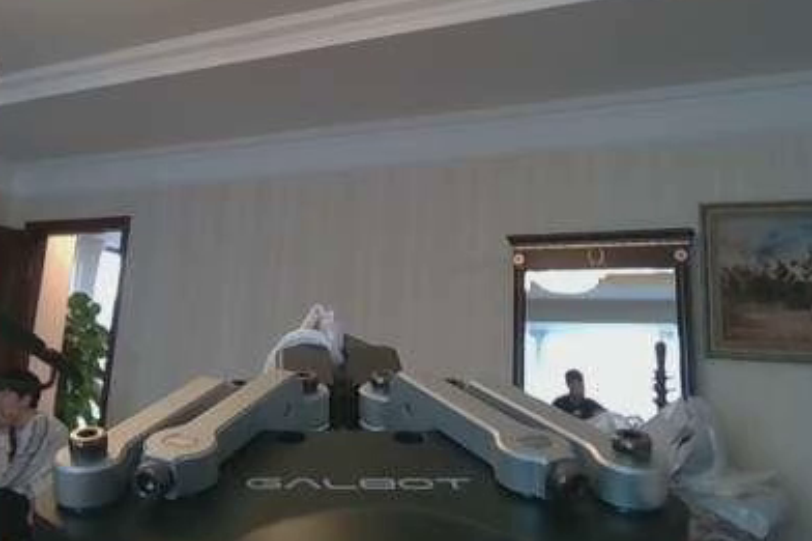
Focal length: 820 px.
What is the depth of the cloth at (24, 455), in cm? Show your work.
Physical span: about 34.0 cm
Endpoints: (13, 490), (39, 414)
Span in the image = sqrt((39 - 13)^2 + (490 - 414)^2) = 80 px
Distance from the camera = focal length * physical span / span in the image = 820 * 34.0 / 80 = 348.5 cm
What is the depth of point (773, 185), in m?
3.170
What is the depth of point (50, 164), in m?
5.506
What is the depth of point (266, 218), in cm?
443.1
